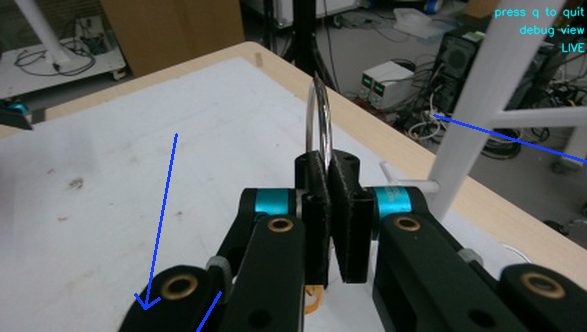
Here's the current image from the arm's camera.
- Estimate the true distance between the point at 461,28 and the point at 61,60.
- About 2.24 m, straight-line.
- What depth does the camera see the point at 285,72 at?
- Roughly 0.60 m.
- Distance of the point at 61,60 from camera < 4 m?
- Yes
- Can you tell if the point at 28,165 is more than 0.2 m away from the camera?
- Yes
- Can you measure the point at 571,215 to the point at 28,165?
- That's roughly 1.55 m.
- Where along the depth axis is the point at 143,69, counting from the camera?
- That's 1.83 m.
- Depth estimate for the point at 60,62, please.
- That's 1.83 m.
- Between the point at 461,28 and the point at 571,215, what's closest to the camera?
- The point at 571,215, I think.
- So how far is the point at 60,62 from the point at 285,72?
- approx 1.92 m
